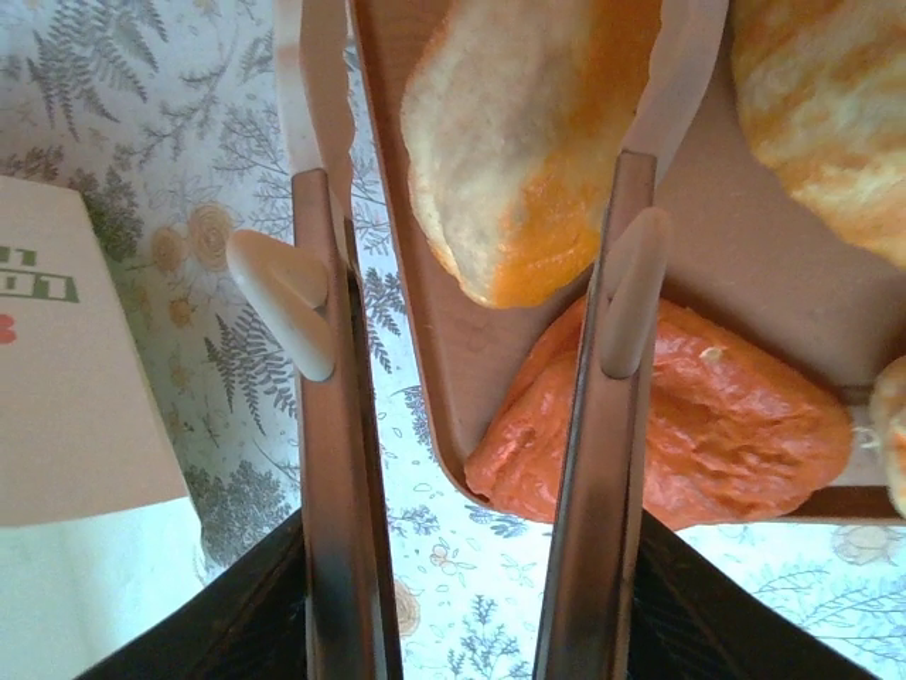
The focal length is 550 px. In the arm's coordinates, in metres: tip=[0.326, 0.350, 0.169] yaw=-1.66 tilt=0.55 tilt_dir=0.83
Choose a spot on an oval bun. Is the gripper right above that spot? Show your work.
Oval bun: pixel (524, 157)
Spot straight below the gripper: (466, 529)
Error right in the image ≈ -0.021 m, after correcting for the viewing angle (in raw pixels, the point is right of the landing spot)
Error up in the image ≈ 0.077 m
Image right, in the arm's axes = (cos(yaw), sin(yaw)) = (cos(-1.66), sin(-1.66)) = (-0.089, -0.996)
Image up, in the arm's axes = (-sin(yaw), cos(yaw)) = (0.996, -0.089)
Move = error right * image right + error up * image up = -0.021 * (-0.089, -0.996) + 0.077 * (0.996, -0.089) = (0.079, 0.014) m
Target = tip + move = (0.326, 0.350) + (0.079, 0.014) = (0.405, 0.364) m
Distance to move = sqrt(0.079^2 + 0.014^2) = 0.080 m
Lined up (within 0.02 m)? 0.080 >= 0.02, so no
